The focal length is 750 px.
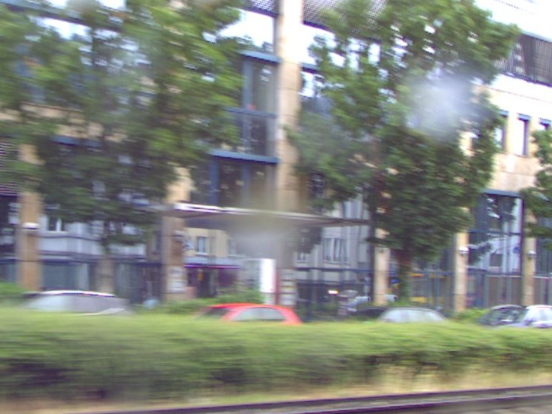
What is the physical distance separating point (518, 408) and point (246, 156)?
620 inches

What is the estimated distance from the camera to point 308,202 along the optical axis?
2414 centimetres

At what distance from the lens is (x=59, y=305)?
9.38m

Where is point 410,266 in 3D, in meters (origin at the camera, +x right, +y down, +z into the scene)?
(5.20, 2.33, 31.70)

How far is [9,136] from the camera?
53.5 ft

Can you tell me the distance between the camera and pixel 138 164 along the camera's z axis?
17942 mm

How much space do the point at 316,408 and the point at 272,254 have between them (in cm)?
1735

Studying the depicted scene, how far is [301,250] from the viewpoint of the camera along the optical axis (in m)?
27.7

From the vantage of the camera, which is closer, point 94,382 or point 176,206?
point 94,382

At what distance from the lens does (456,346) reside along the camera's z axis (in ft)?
44.8

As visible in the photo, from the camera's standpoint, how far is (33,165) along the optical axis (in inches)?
660

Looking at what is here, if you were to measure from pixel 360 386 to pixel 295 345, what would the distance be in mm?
1415

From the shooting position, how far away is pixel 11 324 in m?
8.25

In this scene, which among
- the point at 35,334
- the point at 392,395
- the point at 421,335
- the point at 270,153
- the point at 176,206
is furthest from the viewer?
the point at 270,153

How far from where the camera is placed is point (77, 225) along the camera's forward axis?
70.6ft

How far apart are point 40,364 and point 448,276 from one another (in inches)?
1056

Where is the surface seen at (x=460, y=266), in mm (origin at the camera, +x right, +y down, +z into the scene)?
(7461, 2501, 33581)

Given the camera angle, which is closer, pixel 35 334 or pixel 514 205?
pixel 35 334

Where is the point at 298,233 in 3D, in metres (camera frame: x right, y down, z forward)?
(0.71, 0.92, 27.80)

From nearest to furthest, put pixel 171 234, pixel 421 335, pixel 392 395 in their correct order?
1. pixel 392 395
2. pixel 421 335
3. pixel 171 234

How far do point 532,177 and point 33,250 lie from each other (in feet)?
76.5

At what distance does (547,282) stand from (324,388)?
2943cm

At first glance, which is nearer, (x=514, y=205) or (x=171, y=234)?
(x=171, y=234)
